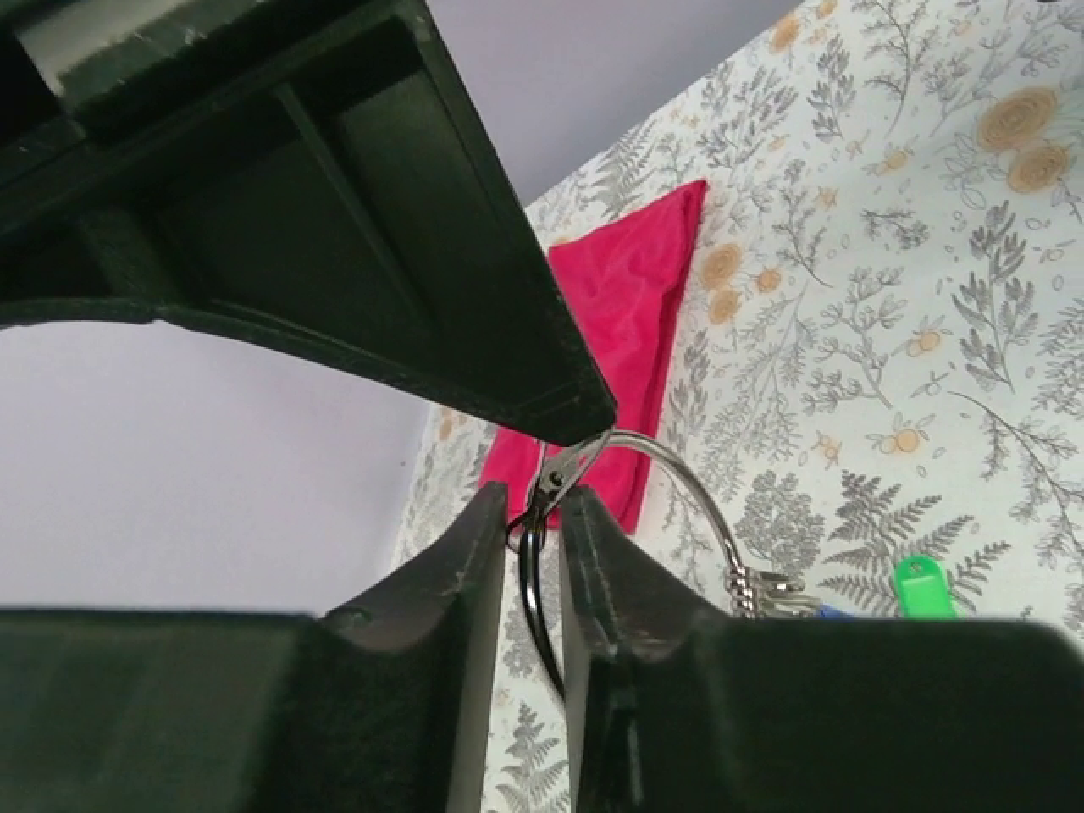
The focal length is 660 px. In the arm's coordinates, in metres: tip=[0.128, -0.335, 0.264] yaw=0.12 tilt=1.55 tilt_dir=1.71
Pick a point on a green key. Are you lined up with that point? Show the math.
Green key: at (920, 580)
Going straight down, the gripper lands at: (529, 497)
Gap right in the image ≈ -0.001 m
Gap up in the image ≈ 0.055 m, ignoring height (the point only appears below the landing spot because of the viewpoint)
Image right, in the arm's axes = (cos(yaw), sin(yaw)) = (cos(0.12), sin(0.12)) = (0.993, 0.120)
Image up, in the arm's axes = (-sin(yaw), cos(yaw)) = (-0.120, 0.993)
Move = gap right × image right + gap up × image up = -0.001 × (0.993, 0.120) + 0.055 × (-0.120, 0.993) = (-0.008, 0.054) m
Goal = tip + move = (0.128, -0.335) + (-0.008, 0.054) = (0.120, -0.281) m
Distance to move = √((-0.008)² + 0.054²) = 0.055 m
Lined up (within 0.02 m)? 0.055 ≥ 0.02, so no
